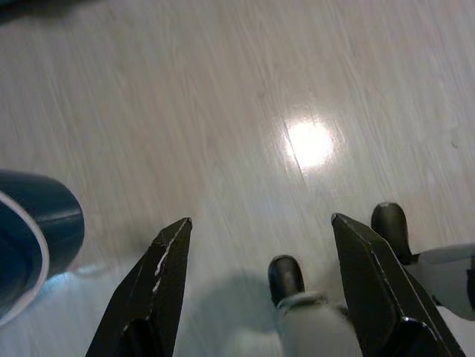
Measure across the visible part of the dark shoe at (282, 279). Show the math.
True span ≈ 6.7 cm
Endpoints: (270, 282), (302, 276)
Span in pixels = √((302 - 270)² + (282 - 276)²) = 33 px
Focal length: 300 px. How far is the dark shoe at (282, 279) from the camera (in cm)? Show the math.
Depth = focal length · true span / span in pixels = 300 · 6.7 / 33 = 60.9 cm
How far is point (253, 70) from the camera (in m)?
0.676
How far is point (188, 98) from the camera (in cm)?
66.2
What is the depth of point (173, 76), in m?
0.663
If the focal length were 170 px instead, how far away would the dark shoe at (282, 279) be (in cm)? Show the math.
Depth = focal length · true span / span in pixels = 170 · 6.7 / 33 = 34.5 cm
